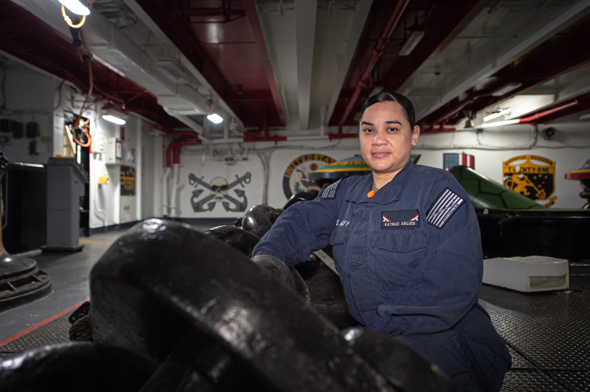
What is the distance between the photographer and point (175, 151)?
32.8 feet

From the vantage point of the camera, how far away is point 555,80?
21.9 feet

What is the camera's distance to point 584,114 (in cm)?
852

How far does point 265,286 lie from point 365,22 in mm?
4416

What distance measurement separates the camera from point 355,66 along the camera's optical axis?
5590 mm

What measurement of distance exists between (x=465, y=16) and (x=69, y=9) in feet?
13.2

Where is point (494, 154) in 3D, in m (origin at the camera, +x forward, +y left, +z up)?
(9.32, -5.57, 1.17)

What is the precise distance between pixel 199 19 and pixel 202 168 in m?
6.23

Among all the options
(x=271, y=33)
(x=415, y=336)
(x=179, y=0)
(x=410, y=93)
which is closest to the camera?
(x=415, y=336)

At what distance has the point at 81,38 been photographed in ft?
12.3

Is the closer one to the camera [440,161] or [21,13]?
[21,13]

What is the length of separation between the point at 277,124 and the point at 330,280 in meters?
7.77

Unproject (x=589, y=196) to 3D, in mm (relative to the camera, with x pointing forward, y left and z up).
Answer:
(4676, -4118, -8)

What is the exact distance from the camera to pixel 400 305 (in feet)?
3.20

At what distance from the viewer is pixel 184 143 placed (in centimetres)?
988

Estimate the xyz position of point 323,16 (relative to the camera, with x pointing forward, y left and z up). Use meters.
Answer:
(4.34, -0.38, 2.34)

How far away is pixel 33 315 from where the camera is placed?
244cm

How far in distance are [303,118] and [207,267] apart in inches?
322

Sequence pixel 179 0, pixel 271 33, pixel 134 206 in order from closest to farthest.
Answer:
1. pixel 179 0
2. pixel 271 33
3. pixel 134 206

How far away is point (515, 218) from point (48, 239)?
5814 mm

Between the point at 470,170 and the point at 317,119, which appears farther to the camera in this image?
the point at 317,119

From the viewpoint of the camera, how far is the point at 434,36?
4.35 metres
